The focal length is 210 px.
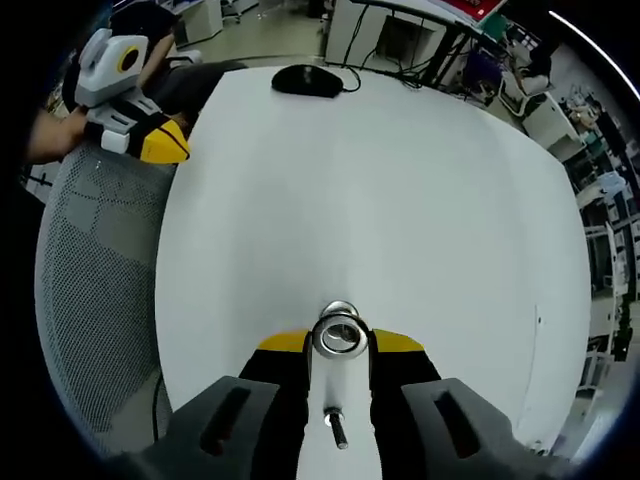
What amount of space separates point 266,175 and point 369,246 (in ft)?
0.46

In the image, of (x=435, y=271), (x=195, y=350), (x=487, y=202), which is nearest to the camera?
(x=195, y=350)

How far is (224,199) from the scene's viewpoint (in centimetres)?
21.4

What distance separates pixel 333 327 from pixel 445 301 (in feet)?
0.53

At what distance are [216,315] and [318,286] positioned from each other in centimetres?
11.1

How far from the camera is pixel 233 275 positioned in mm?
195

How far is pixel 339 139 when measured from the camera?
25.6cm

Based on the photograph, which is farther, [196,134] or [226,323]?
[196,134]

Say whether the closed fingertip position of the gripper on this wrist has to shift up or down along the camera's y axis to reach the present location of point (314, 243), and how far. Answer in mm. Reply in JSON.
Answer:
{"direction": "up", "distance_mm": 51}

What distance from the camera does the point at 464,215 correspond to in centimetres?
25.4

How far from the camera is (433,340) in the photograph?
0.20 metres

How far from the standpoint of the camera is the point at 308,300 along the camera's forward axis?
199mm

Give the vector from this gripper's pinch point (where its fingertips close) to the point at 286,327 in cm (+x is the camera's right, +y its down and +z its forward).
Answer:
(-5.6, 3.0, 6.1)

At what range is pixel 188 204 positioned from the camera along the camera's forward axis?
0.21 metres

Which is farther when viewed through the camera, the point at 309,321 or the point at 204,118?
the point at 204,118

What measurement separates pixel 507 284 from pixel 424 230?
17.8 centimetres

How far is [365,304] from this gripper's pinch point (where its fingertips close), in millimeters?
82

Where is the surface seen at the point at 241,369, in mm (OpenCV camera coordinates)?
(-93, 132, 170)

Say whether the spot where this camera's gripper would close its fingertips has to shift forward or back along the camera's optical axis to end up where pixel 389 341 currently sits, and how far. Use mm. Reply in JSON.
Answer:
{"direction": "back", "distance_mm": 35}

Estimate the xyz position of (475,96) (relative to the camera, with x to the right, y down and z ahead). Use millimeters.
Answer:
(1474, -1477, 1430)

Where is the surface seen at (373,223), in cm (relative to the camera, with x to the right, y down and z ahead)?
(4.5, -1.7, 23.0)

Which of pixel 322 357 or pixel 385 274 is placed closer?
pixel 322 357

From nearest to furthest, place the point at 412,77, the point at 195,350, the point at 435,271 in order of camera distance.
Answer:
the point at 195,350
the point at 435,271
the point at 412,77

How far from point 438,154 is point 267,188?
0.825ft

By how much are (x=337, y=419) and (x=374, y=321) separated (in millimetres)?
113

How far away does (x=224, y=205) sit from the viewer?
0.21 metres

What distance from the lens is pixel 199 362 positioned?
16.3cm
